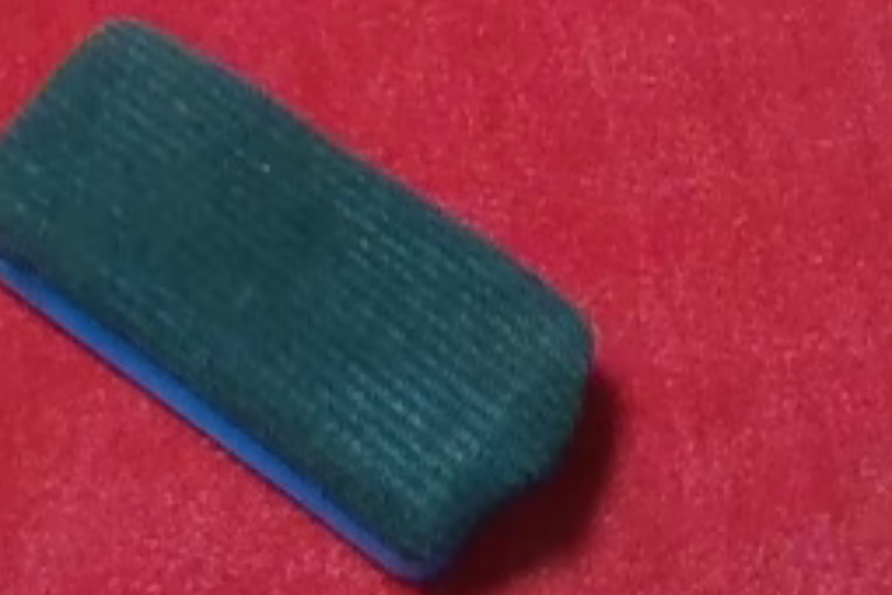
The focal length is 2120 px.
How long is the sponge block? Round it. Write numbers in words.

twelve centimetres

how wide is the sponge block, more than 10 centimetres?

no

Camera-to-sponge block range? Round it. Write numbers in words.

thirty-seven centimetres

